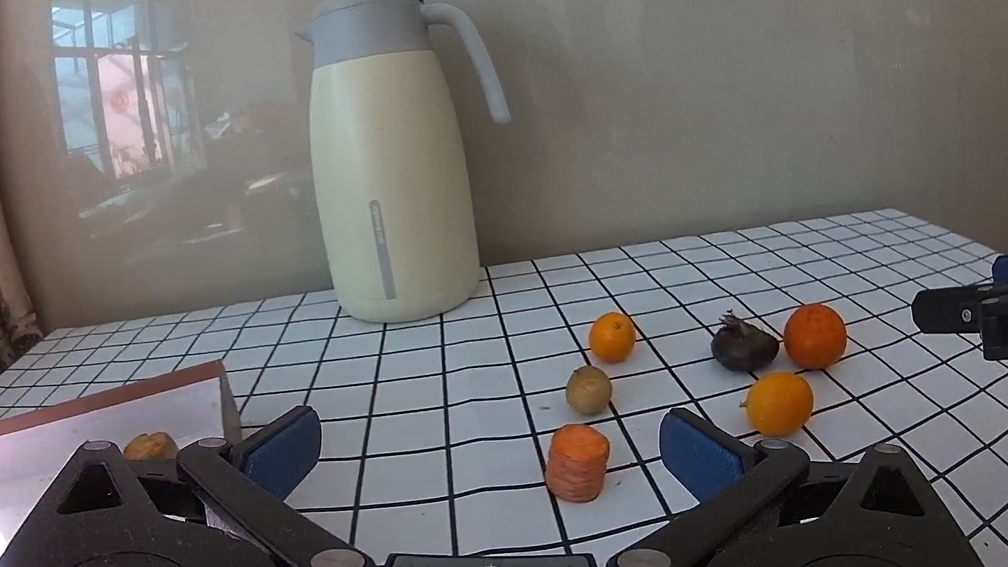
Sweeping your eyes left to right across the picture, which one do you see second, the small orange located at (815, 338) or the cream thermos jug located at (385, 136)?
the small orange
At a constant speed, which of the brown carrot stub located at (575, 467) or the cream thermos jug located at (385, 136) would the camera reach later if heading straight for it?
the cream thermos jug
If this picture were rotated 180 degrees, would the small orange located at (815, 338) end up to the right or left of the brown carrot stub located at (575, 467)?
left
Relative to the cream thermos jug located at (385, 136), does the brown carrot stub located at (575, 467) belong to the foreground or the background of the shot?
the foreground
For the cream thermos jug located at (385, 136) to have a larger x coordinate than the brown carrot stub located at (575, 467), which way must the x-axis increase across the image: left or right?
left
